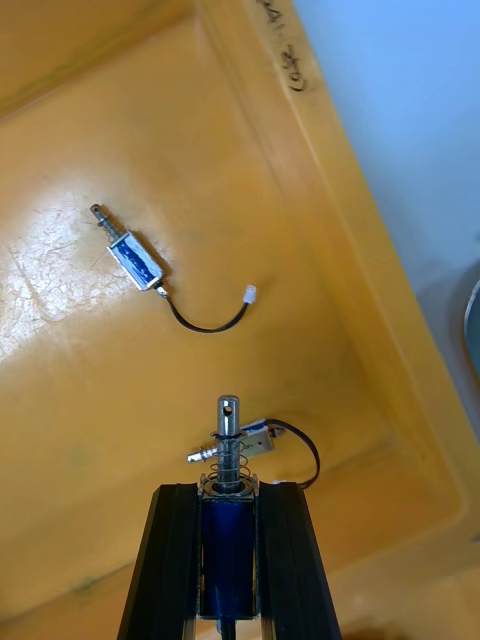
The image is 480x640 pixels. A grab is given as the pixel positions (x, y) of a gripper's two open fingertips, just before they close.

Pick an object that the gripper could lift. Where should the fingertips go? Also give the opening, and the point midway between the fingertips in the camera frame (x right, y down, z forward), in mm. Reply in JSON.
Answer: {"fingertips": [[217, 296], [260, 316]], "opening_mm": 27, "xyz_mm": [5, -2, 222]}

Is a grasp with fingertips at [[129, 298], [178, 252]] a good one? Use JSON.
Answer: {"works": true}

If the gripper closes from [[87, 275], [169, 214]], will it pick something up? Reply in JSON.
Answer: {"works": true}

